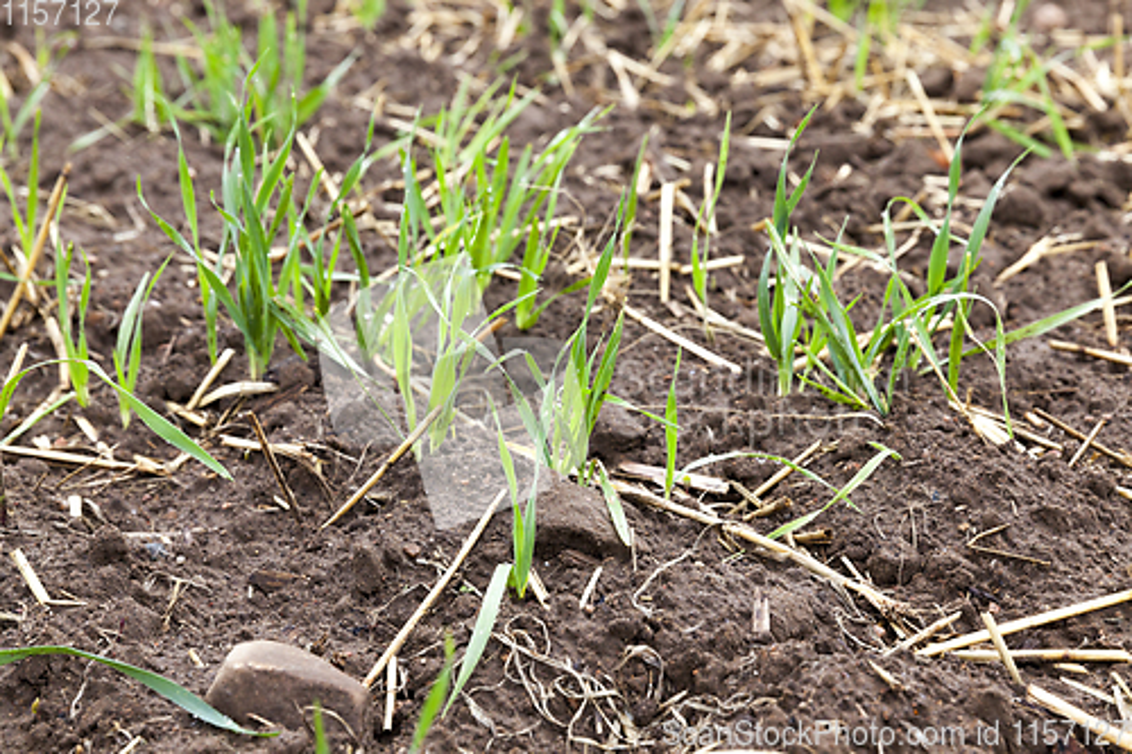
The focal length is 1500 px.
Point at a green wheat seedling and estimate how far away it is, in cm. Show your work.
Pixel: (895, 311)
Endpoints: (764, 324), (1094, 302)
Apparent size = sqrt((1094 - 764)^2 + (324 - 302)^2) = 331 px
Physical size ≈ 17.1 cm
Depth = focal length * physical size / apparent size = 1500 * 17.1 / 331 = 77.5 cm
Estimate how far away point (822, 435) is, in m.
0.771
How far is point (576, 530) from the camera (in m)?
0.696
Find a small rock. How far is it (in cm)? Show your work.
Pixel: (286, 687)
Endpoints: (218, 675), (367, 703)
Apparent size = sqrt((367 - 218)^2 + (703 - 675)^2) = 152 px
Physical size ≈ 6.3 cm
Depth = focal length * physical size / apparent size = 1500 * 6.3 / 152 = 62.2 cm
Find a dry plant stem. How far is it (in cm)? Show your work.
Pixel: (766, 546)
Endpoints: (614, 481), (902, 607)
Apparent size = sqrt((902 - 614)^2 + (607 - 481)^2) = 314 px
Physical size ≈ 14.3 cm
Depth = focal length * physical size / apparent size = 1500 * 14.3 / 314 = 68.3 cm
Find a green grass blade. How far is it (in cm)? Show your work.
Pixel: (481, 630)
Endpoints: (444, 714), (508, 564)
Apparent size = sqrt((508 - 444)^2 + (714 - 564)^2) = 163 px
Physical size ≈ 6.9 cm
Depth = focal length * physical size / apparent size = 1500 * 6.9 / 163 = 63.5 cm
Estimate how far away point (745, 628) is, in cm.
66.6
